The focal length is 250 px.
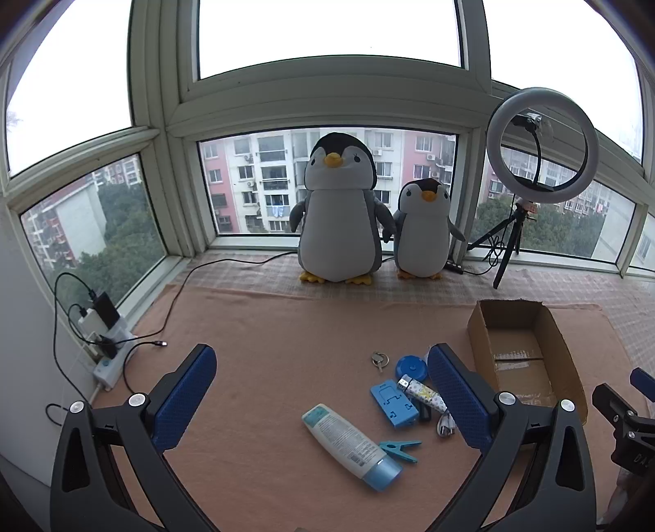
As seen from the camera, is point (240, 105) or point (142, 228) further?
point (142, 228)

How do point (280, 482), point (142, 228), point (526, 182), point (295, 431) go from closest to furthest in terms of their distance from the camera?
point (280, 482) → point (295, 431) → point (526, 182) → point (142, 228)

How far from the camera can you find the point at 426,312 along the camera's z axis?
0.438 meters

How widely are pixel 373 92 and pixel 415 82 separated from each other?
0.084 meters

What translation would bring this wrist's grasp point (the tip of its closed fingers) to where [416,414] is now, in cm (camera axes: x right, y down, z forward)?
(11.8, 14.3, 13.2)

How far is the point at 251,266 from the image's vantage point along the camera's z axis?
0.596 meters

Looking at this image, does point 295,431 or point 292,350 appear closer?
point 295,431

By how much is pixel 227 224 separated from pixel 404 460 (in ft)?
2.226

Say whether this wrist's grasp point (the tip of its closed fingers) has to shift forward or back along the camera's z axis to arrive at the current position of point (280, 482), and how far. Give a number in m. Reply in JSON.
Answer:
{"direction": "forward", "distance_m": 0.088}

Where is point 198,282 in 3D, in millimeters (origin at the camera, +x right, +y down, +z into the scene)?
(-294, 27, 549)

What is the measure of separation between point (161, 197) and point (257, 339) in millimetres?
440

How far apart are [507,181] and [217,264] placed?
0.695m

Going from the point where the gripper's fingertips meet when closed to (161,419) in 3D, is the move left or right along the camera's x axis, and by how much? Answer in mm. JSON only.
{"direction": "left", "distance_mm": 50}

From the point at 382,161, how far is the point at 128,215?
612mm

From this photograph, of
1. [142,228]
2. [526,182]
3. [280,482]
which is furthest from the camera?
[142,228]

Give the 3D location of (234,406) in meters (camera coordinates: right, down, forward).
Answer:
(-0.124, 0.192, 0.305)

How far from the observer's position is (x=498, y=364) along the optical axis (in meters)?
0.317

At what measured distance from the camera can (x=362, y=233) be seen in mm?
474

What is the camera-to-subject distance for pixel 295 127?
19.15 inches

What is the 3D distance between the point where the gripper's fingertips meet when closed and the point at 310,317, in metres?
0.322

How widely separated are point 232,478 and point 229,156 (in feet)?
2.128

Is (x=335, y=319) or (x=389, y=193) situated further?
(x=389, y=193)

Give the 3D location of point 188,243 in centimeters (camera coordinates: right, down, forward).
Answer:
(-36.9, -7.7, 62.4)

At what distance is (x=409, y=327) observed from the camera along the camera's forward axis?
0.414 m

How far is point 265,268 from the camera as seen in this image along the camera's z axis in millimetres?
583

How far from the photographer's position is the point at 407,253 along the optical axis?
50.1 cm

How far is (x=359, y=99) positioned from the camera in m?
0.383
